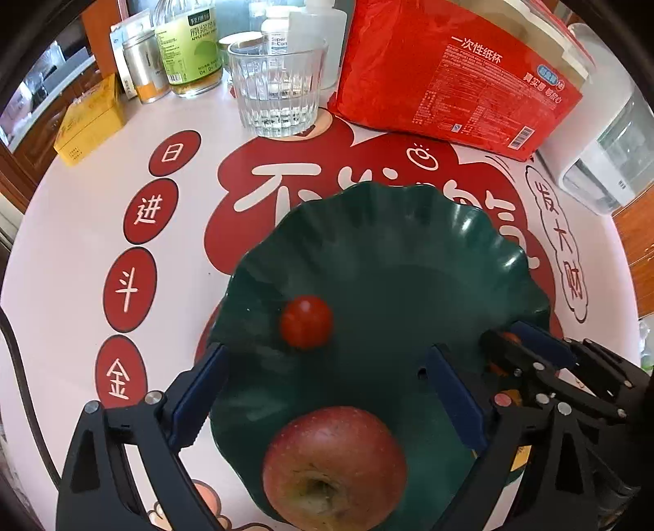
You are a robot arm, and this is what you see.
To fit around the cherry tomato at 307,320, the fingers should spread 28 mm.
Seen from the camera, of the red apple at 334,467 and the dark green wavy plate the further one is the dark green wavy plate.
